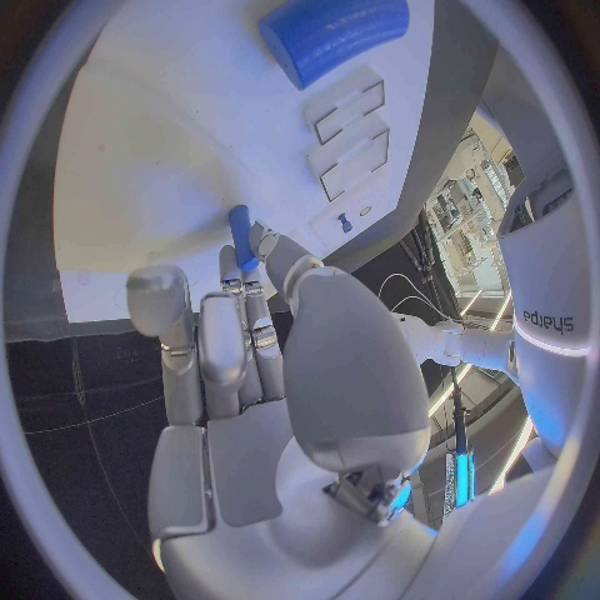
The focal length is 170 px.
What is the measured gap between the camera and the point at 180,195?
0.092 metres

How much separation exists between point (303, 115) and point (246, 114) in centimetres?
3.7

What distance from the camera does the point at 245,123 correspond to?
76 mm

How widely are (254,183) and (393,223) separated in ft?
1.293

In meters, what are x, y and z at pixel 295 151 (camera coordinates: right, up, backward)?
(0.001, 0.089, -0.109)

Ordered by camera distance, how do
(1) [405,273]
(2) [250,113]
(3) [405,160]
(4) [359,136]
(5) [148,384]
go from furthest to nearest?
(1) [405,273], (5) [148,384], (3) [405,160], (4) [359,136], (2) [250,113]

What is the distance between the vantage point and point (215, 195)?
4.28 inches

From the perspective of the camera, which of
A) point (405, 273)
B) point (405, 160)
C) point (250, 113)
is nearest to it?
point (250, 113)

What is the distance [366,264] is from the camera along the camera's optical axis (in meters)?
0.723

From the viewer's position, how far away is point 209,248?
0.154 metres

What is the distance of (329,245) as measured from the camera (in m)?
0.303

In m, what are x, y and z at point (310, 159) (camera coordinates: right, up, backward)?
(0.013, 0.089, -0.117)

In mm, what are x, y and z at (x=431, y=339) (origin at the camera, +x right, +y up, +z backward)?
(374, -87, -364)

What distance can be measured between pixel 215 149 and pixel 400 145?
187 mm

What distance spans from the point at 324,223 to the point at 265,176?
0.390ft

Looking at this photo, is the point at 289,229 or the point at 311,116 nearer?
the point at 311,116

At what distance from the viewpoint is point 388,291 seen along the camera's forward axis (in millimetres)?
704

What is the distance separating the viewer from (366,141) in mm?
102

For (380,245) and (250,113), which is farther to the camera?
(380,245)

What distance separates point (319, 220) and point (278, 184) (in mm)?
89

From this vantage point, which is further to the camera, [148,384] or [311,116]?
[148,384]

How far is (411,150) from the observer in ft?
0.487

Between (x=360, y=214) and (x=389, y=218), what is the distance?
15.5 cm
